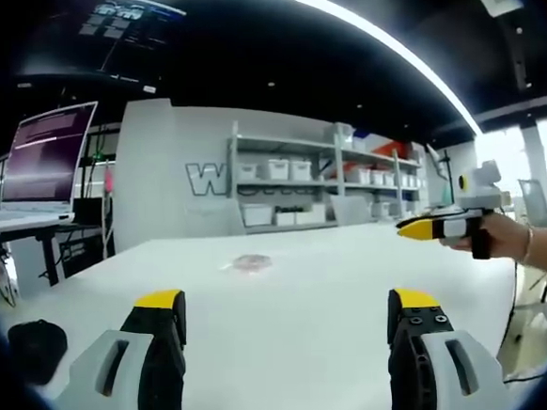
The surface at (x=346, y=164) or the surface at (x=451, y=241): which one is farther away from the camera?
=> The surface at (x=346, y=164)
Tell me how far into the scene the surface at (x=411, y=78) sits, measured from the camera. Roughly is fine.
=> 219cm
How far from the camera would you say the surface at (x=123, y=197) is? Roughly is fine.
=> 232cm
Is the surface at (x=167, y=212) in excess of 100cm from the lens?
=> Yes
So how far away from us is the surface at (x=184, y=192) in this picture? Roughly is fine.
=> 279cm
